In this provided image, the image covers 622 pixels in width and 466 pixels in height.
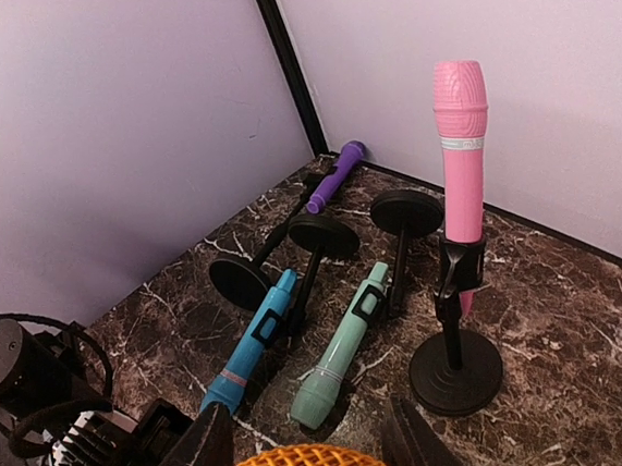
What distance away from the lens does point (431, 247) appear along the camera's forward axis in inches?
22.00

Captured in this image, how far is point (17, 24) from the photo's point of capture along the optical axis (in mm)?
433

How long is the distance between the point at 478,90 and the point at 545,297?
320mm

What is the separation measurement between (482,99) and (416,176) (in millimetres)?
482

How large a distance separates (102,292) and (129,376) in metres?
0.26

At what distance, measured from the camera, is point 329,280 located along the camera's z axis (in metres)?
0.58

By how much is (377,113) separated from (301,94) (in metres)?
0.23

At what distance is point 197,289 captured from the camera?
2.149ft

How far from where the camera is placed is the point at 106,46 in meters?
0.56

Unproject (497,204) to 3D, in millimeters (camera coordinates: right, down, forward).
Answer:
(323, -49, 591)

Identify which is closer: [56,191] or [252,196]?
[56,191]

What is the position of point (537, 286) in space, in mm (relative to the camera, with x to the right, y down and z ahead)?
(307, 74, 440)

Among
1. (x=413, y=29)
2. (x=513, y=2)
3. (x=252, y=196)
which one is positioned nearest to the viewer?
(x=513, y=2)

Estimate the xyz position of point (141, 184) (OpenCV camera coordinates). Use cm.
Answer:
(-34.3, -9.8, 69.8)

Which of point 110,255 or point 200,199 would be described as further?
point 200,199

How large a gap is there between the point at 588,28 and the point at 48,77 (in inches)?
31.96

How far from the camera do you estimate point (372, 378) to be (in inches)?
16.92

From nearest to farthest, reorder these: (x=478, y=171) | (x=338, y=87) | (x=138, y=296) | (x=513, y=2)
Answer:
(x=478, y=171)
(x=513, y=2)
(x=138, y=296)
(x=338, y=87)

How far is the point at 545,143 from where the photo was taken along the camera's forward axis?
44.6 centimetres

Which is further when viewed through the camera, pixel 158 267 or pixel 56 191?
pixel 158 267

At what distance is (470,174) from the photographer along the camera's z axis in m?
0.28

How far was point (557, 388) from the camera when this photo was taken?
0.33m

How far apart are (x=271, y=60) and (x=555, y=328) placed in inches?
29.75
